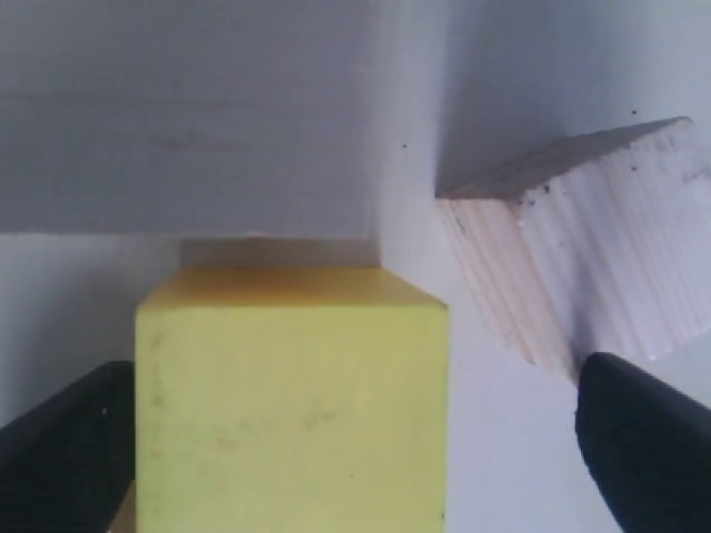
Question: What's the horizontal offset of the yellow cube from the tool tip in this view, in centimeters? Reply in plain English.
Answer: 1.4 cm left.

